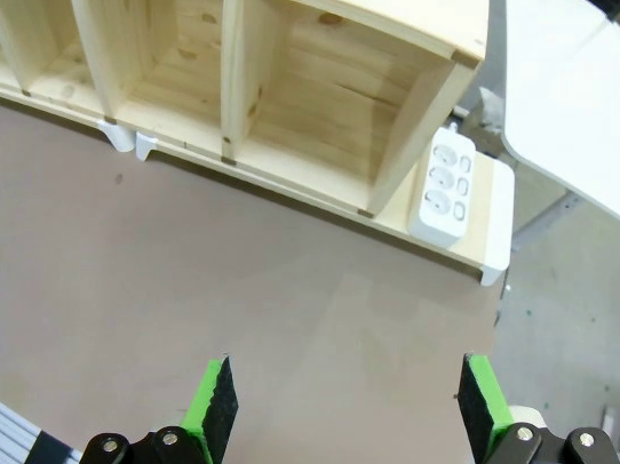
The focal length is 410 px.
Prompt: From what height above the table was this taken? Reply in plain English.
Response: The camera is at 50.7 cm.

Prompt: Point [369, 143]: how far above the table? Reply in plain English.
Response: It's 6.9 cm up.

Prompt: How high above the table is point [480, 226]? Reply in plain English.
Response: It's 4.9 cm up.

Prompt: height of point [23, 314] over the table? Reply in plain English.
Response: It's 0.0 cm up.

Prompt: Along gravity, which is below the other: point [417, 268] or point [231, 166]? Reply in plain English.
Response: Point [417, 268] is lower.

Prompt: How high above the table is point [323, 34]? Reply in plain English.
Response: Its height is 16.3 cm.

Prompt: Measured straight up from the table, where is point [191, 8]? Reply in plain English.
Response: Its height is 14.4 cm.

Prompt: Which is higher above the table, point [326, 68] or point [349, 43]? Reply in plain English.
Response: Point [349, 43] is higher.

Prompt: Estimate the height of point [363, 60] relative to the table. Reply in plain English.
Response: It's 14.3 cm up.

